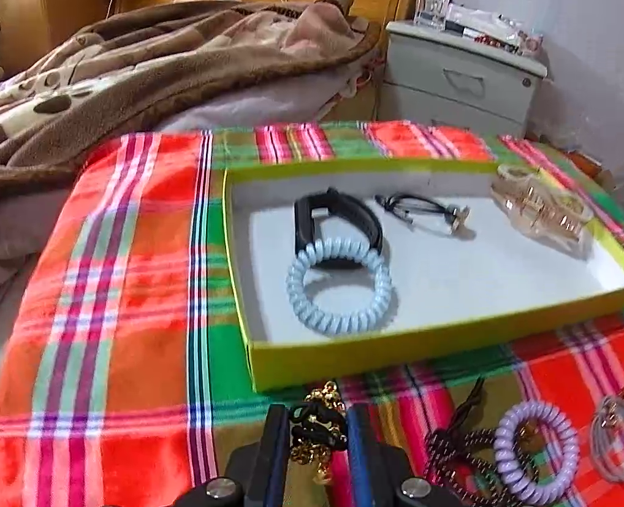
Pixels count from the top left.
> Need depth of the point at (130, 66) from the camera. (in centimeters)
79.5 cm
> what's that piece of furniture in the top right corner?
a pale grey drawer cabinet
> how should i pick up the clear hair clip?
grip it gently around its body and lift it straight up, since squeezing hard could crack the plastic.
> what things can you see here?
there's a shallow box with a black wristband, a blue coil hair tie, a dark hair tie and a clear hair clip, plus a purple coil hair tie and other bands on a plaid cloth, with a bed and a cabinet behind.
